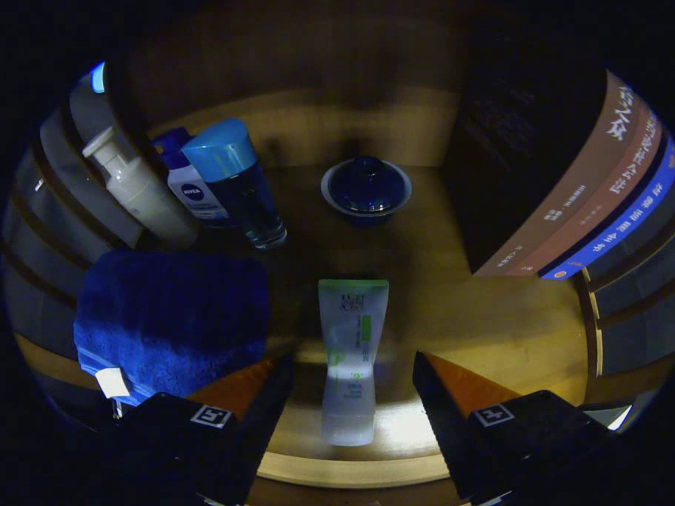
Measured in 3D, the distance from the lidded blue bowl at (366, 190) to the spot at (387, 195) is 1.7 cm.
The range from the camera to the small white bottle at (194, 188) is 17.4 cm.
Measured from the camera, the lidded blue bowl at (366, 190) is 17.5 cm away.
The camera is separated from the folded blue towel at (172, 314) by 12.7 cm.
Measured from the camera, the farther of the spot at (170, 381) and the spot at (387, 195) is the spot at (387, 195).
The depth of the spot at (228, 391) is 8.8 cm.
